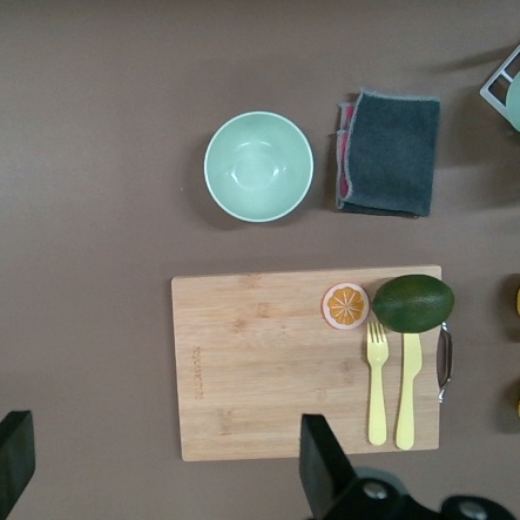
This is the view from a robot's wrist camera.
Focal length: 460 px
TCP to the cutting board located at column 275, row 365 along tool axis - 15.3 in
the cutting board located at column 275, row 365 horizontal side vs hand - right
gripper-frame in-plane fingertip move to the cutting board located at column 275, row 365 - right: 4.2 in, down: 4.6 in
